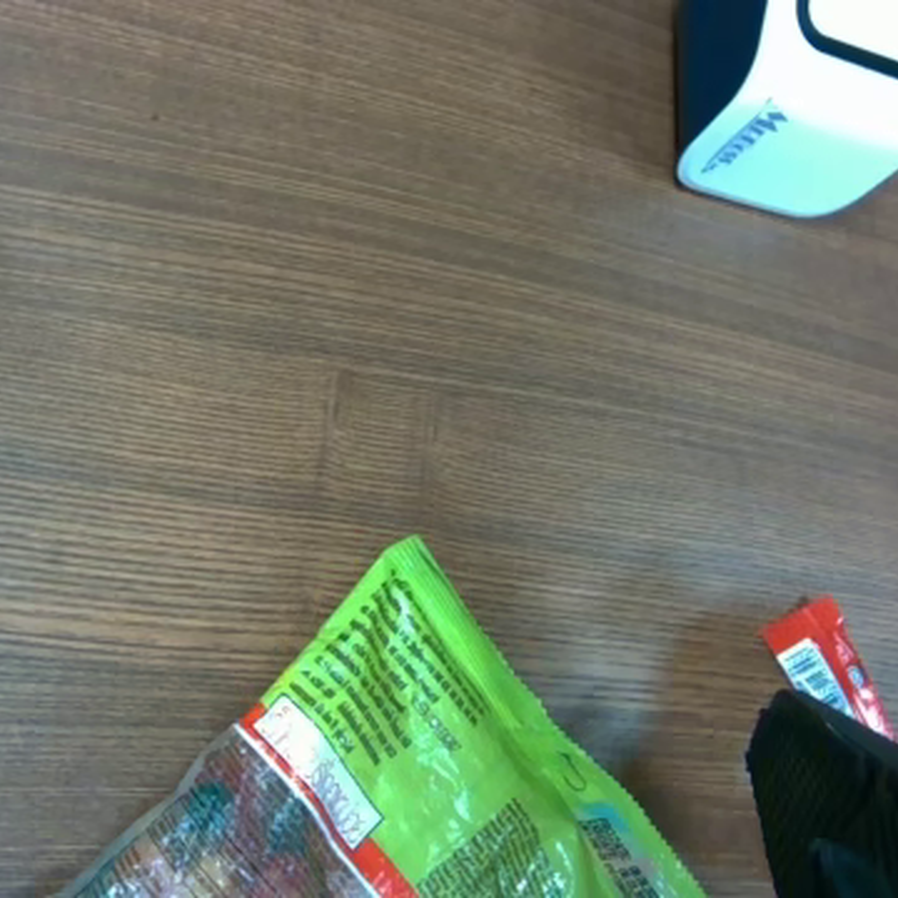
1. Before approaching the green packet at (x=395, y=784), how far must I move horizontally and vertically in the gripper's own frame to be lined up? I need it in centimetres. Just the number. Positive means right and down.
[+1.1, +11.1]
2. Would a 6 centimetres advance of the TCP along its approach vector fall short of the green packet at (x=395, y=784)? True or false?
True.
